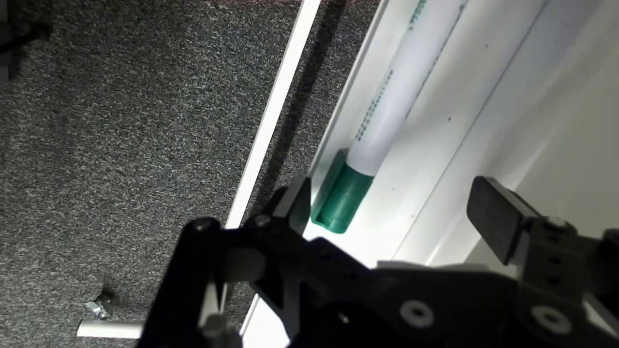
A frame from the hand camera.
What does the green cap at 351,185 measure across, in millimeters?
16 mm
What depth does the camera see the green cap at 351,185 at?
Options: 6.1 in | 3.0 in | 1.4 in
6.1 in
